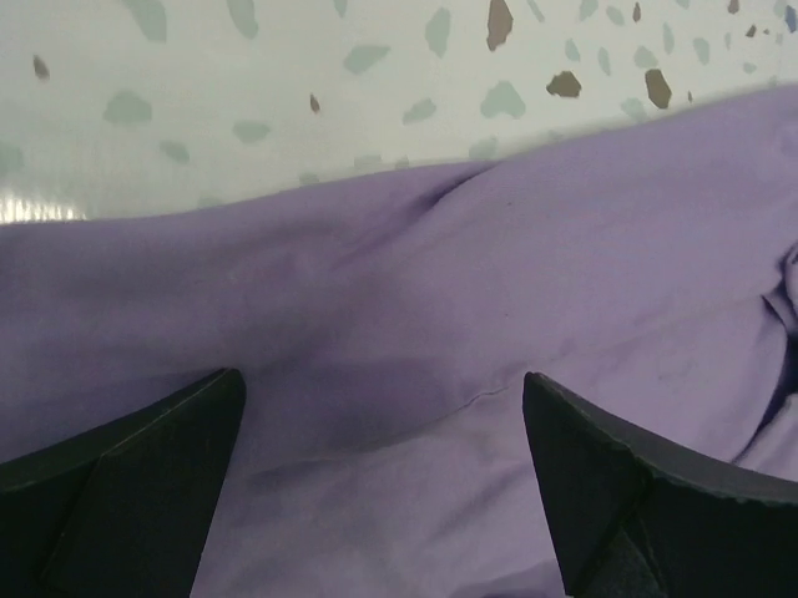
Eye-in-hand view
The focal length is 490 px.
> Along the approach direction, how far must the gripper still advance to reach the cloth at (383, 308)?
1.2 inches
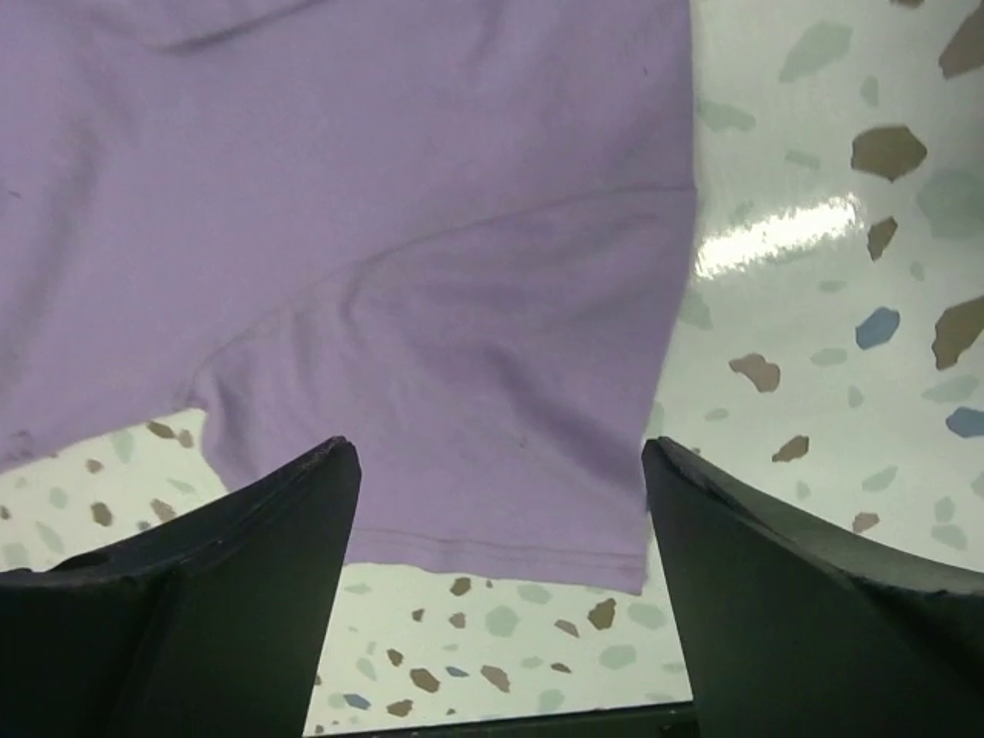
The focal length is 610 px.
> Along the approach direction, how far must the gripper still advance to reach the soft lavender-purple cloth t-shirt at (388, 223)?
4.0 inches
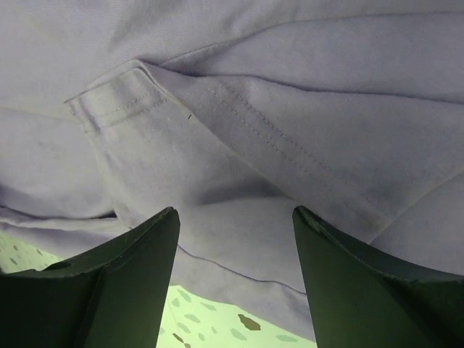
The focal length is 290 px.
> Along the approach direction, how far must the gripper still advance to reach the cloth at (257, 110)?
1.2 inches
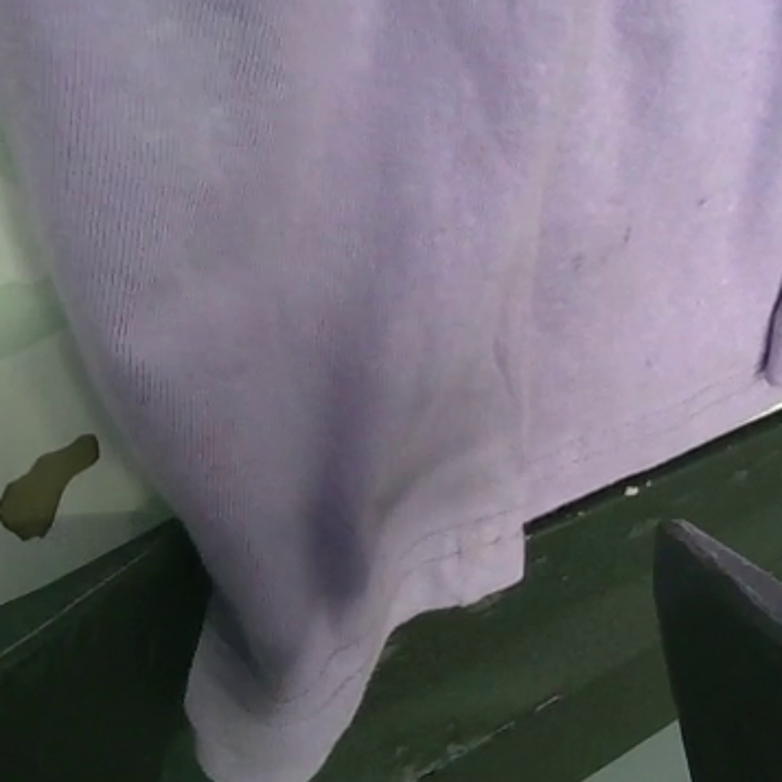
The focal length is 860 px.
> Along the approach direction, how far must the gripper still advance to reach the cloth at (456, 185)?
1.8 inches
